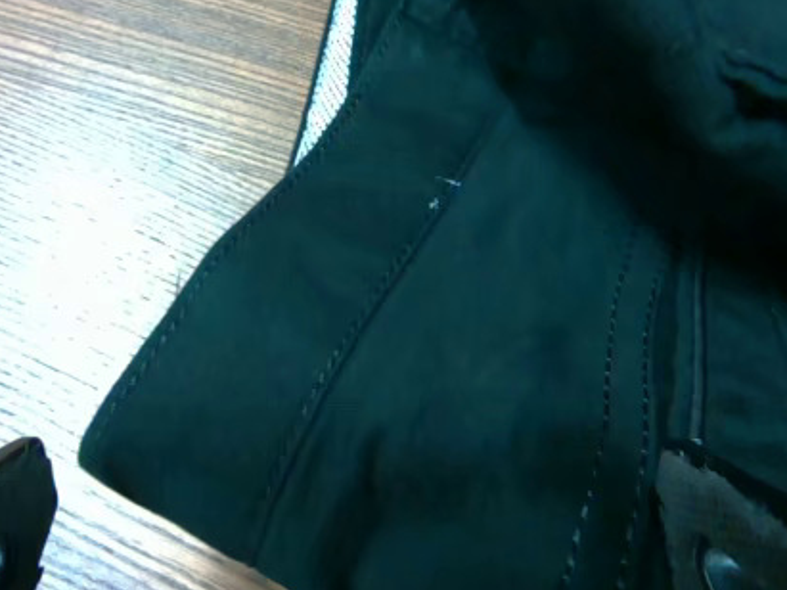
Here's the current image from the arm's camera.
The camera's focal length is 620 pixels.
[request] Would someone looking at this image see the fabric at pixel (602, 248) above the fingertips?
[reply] yes
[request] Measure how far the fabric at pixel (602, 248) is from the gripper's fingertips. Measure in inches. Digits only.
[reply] 4.1
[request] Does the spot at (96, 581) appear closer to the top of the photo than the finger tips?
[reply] no
